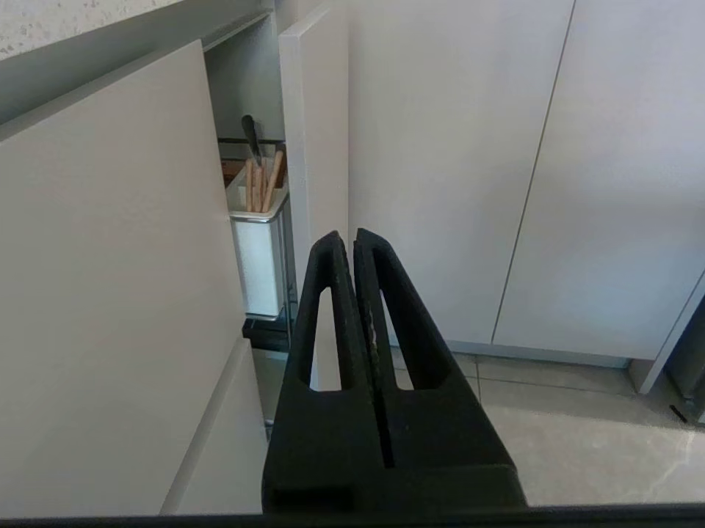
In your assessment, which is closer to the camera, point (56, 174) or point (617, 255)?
point (56, 174)

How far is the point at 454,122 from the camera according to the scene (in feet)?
2.565

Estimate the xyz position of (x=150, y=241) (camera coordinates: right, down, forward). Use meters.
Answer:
(-0.152, -0.017, 0.345)

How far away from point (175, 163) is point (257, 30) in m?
0.387

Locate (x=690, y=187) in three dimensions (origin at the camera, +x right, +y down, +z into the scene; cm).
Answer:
(52.1, -11.9, 79.9)

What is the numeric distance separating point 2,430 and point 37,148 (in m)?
0.141

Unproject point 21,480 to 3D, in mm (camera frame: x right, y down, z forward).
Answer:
(-175, 115, 234)

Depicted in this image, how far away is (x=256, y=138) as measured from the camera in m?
0.736

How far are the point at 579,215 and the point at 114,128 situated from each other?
768mm

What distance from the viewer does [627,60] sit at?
2.309ft

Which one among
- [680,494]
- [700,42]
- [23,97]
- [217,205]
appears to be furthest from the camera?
[680,494]

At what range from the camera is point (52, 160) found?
23.6cm

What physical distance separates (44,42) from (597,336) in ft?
3.378

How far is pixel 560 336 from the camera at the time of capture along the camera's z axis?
1.005 metres

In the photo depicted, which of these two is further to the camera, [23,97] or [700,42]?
[700,42]

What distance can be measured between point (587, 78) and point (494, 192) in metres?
0.211

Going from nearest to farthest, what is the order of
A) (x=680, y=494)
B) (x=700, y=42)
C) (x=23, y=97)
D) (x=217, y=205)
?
(x=23, y=97), (x=217, y=205), (x=700, y=42), (x=680, y=494)

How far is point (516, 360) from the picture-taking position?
3.686ft

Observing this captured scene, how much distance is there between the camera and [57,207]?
24.3 centimetres

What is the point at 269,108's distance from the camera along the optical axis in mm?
733

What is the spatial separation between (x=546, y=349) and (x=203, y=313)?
0.794m

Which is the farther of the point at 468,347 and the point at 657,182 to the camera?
the point at 468,347

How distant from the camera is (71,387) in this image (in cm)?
26.9
